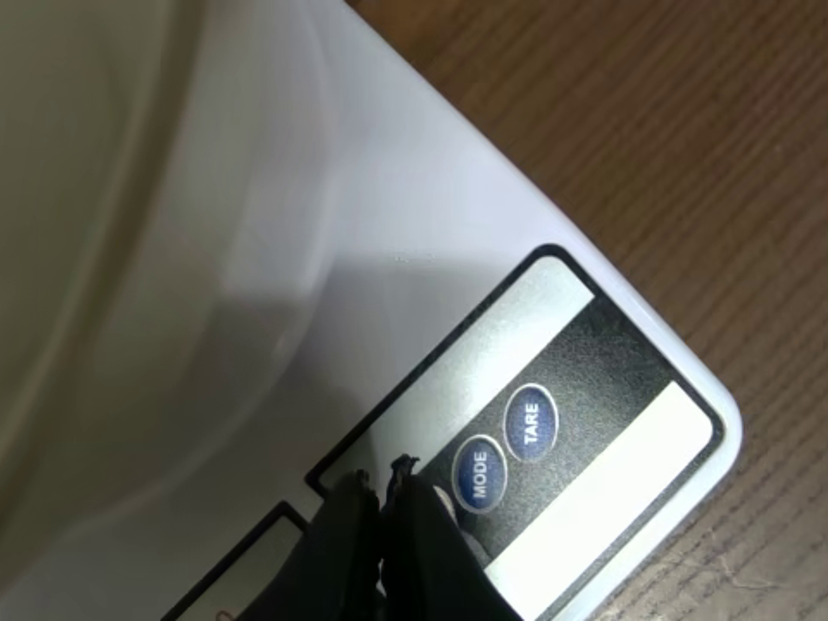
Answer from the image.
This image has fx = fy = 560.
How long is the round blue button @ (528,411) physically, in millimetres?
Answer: ~15 mm
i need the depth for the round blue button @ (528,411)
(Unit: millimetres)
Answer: ~111 mm
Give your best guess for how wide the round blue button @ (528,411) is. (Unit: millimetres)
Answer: ~11 mm
